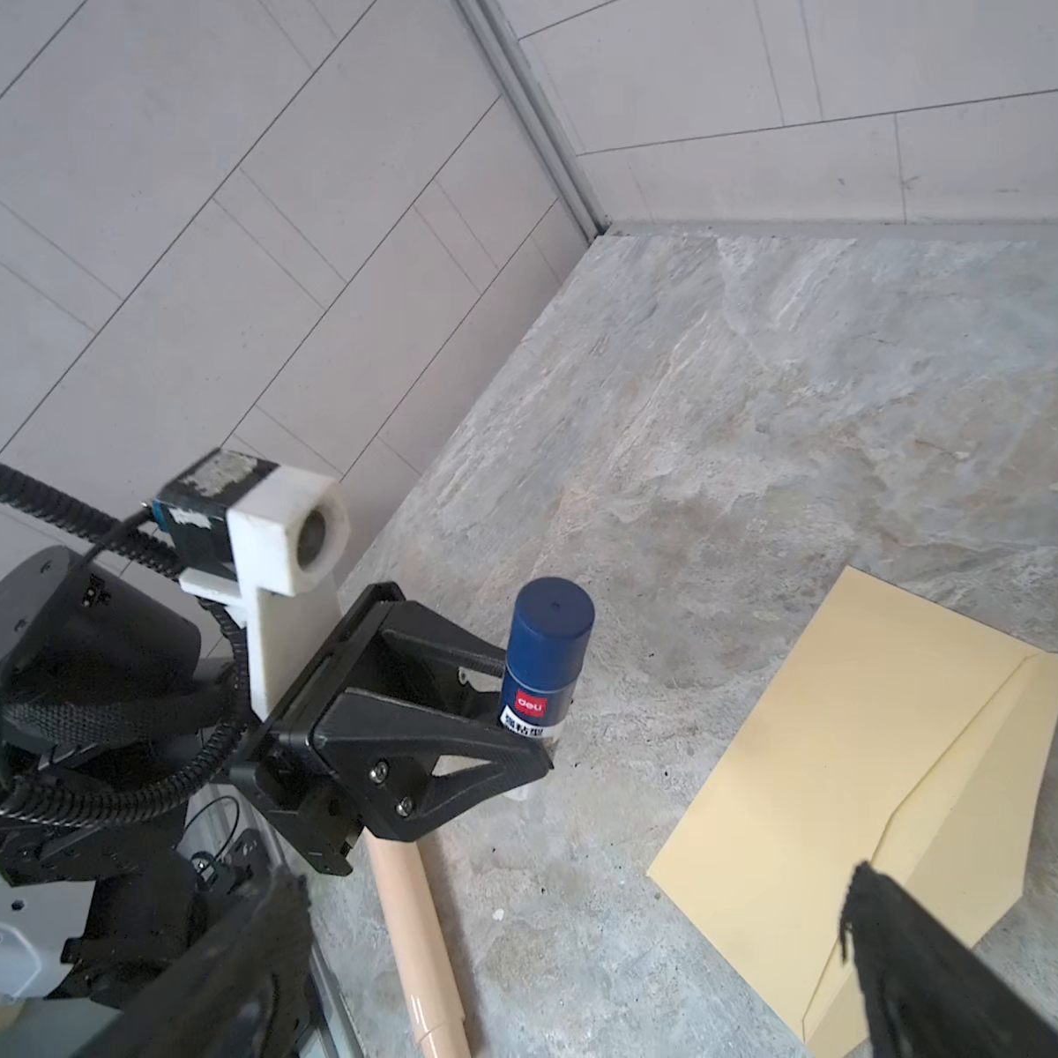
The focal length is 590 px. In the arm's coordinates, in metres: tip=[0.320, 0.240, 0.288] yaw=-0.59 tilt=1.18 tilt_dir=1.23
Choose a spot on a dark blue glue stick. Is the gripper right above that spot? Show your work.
Dark blue glue stick: pixel (554, 604)
Where the gripper would land: (855, 998)
Offset right in the image: about -0.027 m
Offset up in the image: about 0.085 m
Image right, in the arm's axes = (cos(yaw), sin(yaw)) = (cos(-0.59), sin(-0.59)) = (0.831, -0.556)
Image up, in the arm's axes = (-sin(yaw), cos(yaw)) = (0.556, 0.831)
Move = offset right * image right + offset up * image up = -0.027 * (0.831, -0.556) + 0.085 * (0.556, 0.831) = (0.025, 0.086) m
Goal = tip + move = (0.320, 0.240) + (0.025, 0.086) = (0.345, 0.326) m
Length of the move = sqrt(0.025^2 + 0.086^2) = 0.090 m
Lined up (within 0.02 m)? 0.090 >= 0.02, so no
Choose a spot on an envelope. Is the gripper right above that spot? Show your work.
Envelope: pixel (882, 762)
Where the gripper would land: (855, 998)
Offset right in the image: about 0.042 m
Offset up in the image: about 0.098 m
Image right, in the arm's axes = (cos(yaw), sin(yaw)) = (cos(-0.59), sin(-0.59)) = (0.831, -0.556)
Image up, in the arm's axes = (-sin(yaw), cos(yaw)) = (0.556, 0.831)
Move = offset right * image right + offset up * image up = 0.042 * (0.831, -0.556) + 0.098 * (0.556, 0.831) = (0.089, 0.058) m
Goal = tip + move = (0.320, 0.240) + (0.089, 0.058) = (0.409, 0.298) m
Length of the move = sqrt(0.089^2 + 0.058^2) = 0.106 m
Lined up (within 0.02 m)? 0.106 >= 0.02, so no
